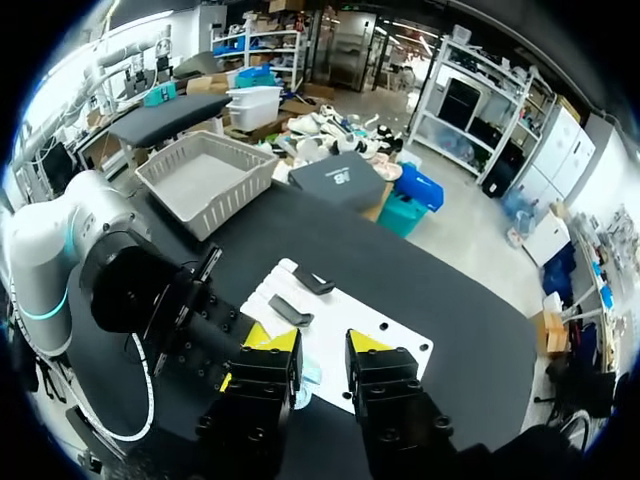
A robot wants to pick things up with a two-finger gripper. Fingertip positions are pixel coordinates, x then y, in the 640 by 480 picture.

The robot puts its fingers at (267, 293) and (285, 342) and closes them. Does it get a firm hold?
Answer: No

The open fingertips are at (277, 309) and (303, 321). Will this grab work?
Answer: No

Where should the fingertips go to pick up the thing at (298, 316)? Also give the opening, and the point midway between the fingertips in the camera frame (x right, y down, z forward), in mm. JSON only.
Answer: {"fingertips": [[281, 326], [298, 304]], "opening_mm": 42, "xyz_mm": [-50, 94, 295]}

